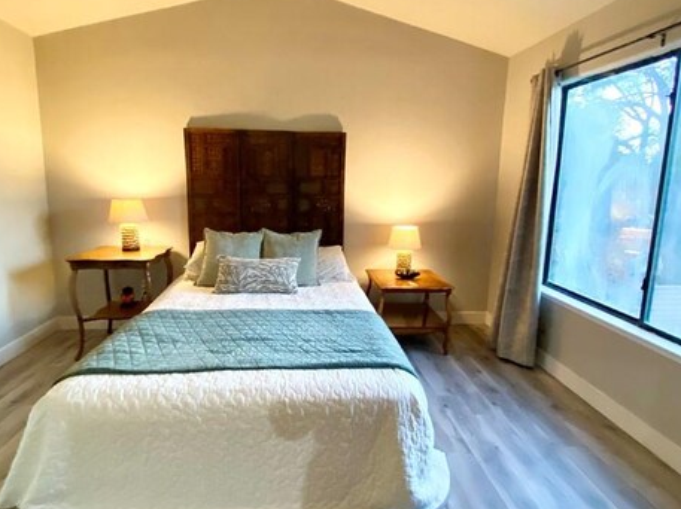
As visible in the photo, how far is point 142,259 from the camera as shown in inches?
117

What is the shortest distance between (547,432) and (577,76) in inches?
88.0

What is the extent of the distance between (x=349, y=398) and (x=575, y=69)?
258 centimetres

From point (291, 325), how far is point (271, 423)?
641mm

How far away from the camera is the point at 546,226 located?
3034mm

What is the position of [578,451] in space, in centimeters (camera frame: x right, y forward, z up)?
(121, 219, -100)

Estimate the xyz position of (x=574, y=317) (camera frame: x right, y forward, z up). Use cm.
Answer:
(153, 279, -41)

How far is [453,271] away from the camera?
12.7ft

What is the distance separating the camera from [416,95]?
139 inches

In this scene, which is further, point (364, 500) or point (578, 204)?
point (578, 204)

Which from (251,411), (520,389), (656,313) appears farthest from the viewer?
(520,389)

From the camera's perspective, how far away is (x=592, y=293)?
9.30ft

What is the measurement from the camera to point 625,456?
2.16 meters

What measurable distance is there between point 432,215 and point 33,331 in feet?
11.4

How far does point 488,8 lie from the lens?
112 inches

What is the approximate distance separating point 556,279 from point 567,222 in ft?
1.42

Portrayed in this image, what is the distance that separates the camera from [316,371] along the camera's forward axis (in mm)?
1717

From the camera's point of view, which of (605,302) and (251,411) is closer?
(251,411)

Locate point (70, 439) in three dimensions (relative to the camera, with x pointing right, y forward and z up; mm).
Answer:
(-1009, 1531, -691)

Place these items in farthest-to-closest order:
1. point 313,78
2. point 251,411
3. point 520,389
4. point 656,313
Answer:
point 313,78, point 520,389, point 656,313, point 251,411

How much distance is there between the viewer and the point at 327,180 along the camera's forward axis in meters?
3.51

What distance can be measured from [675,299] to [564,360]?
2.78ft

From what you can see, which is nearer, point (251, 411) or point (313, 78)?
point (251, 411)
